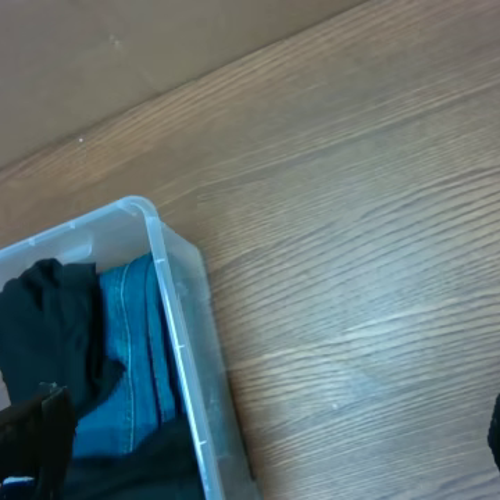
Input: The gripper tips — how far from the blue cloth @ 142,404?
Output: about 16.1 inches
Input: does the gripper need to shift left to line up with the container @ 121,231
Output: yes
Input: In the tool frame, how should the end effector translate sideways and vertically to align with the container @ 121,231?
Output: left: 6.6 inches, down: 4.2 inches
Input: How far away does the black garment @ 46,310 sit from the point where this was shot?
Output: about 17.8 inches
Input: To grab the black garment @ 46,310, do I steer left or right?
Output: left
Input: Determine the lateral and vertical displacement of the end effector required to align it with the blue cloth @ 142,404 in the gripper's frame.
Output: left: 5.7 inches, down: 10.4 inches
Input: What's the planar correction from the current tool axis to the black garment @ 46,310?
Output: left: 9.4 inches, down: 6.8 inches
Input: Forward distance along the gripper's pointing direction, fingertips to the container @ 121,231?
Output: about 14.1 inches
